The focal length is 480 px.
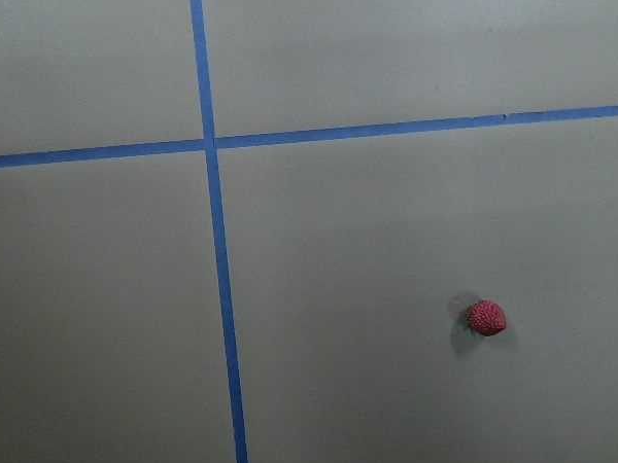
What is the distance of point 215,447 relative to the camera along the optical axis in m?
0.419

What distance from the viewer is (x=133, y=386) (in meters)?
0.412

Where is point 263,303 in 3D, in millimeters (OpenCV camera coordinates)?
(-40, 63, 421)

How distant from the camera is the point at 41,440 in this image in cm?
40.7

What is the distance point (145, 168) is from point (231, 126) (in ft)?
0.269

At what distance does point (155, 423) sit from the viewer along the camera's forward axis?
41.5cm

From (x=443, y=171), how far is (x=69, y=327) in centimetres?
35.5

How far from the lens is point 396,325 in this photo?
431 millimetres

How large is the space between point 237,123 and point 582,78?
1.043 ft

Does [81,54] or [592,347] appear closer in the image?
[81,54]

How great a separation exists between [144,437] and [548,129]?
1.490ft

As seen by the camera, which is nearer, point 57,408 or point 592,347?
point 57,408

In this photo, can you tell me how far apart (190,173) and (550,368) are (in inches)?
14.66

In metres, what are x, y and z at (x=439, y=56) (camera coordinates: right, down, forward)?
(0.117, -0.157, 0.431)

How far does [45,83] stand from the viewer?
40.3cm

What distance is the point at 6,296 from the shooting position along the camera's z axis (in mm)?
403

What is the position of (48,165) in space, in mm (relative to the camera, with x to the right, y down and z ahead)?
(-221, -57, 404)

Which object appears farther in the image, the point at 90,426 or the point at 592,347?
the point at 592,347

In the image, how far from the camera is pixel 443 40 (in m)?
0.431

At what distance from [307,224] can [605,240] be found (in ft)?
0.910

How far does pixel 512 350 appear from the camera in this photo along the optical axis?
0.441 meters
